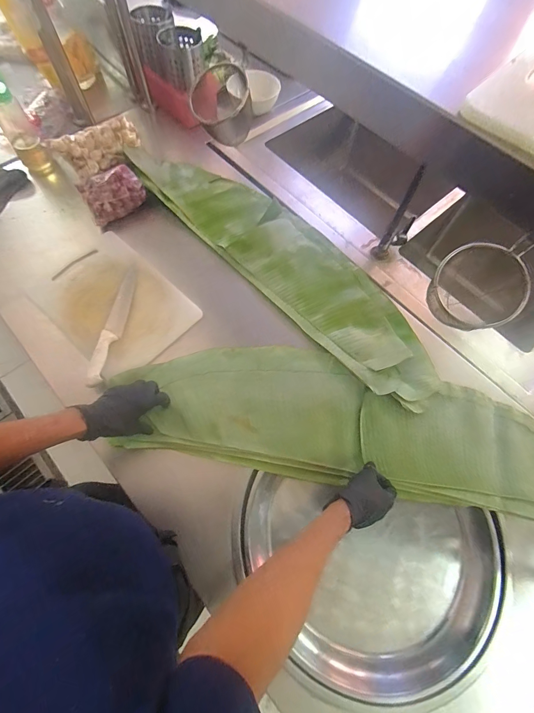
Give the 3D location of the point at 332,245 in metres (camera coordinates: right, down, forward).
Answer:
(0.164, -0.279, 0.816)

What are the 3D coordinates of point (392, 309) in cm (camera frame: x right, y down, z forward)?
(29.1, -10.8, 75.0)

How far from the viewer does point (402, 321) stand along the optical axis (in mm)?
735

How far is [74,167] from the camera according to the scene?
83.0cm

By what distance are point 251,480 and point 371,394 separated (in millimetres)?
292

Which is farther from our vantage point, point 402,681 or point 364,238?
point 364,238

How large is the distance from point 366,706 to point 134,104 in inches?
59.68

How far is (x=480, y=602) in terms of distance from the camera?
54.1cm

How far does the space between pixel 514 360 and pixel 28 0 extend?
4.335ft

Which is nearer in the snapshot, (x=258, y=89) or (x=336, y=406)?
(x=336, y=406)

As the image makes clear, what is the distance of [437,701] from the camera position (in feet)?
1.63

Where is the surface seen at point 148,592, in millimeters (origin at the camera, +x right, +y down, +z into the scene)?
(-120, 240, 330)

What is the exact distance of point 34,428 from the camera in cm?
44.8

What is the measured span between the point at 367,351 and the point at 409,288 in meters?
0.25

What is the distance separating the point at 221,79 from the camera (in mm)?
1031

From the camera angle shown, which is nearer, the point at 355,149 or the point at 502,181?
the point at 502,181

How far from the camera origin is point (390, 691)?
1.641ft

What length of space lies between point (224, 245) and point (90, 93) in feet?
2.52

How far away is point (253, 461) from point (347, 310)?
391 mm

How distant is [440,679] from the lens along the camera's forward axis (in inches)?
19.72

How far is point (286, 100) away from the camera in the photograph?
1.05 m

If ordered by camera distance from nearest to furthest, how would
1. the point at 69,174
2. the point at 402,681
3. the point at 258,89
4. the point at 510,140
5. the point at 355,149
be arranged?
the point at 510,140 < the point at 402,681 < the point at 69,174 < the point at 258,89 < the point at 355,149

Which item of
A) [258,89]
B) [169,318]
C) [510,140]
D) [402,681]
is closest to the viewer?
[510,140]
